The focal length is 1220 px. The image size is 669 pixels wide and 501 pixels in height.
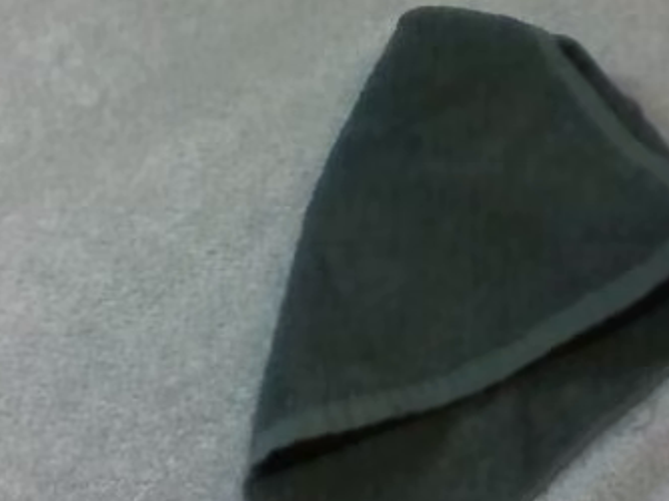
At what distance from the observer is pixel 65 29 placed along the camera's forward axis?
0.544 meters

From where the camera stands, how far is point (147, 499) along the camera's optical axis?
0.392 m

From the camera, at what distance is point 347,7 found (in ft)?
1.843

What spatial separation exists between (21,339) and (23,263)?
0.114ft

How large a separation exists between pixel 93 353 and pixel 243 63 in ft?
0.529

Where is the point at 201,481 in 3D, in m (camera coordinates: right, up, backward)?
(-0.043, -0.075, -0.397)

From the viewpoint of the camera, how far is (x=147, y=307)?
0.444 meters

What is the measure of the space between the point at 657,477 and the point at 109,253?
0.704 ft

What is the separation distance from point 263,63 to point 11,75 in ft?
0.337

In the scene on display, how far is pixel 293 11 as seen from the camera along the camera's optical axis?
0.558 metres

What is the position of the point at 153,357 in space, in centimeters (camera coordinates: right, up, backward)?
(-6.2, -3.7, -42.9)

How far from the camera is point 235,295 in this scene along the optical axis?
450mm

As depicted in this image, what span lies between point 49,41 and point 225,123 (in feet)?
0.290

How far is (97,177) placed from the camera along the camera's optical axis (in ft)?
1.597

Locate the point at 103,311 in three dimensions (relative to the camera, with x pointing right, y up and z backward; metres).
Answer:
(-0.082, -0.022, -0.443)

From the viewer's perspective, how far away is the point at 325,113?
0.520m

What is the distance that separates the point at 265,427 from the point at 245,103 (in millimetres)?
157

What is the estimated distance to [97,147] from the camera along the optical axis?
49.7cm
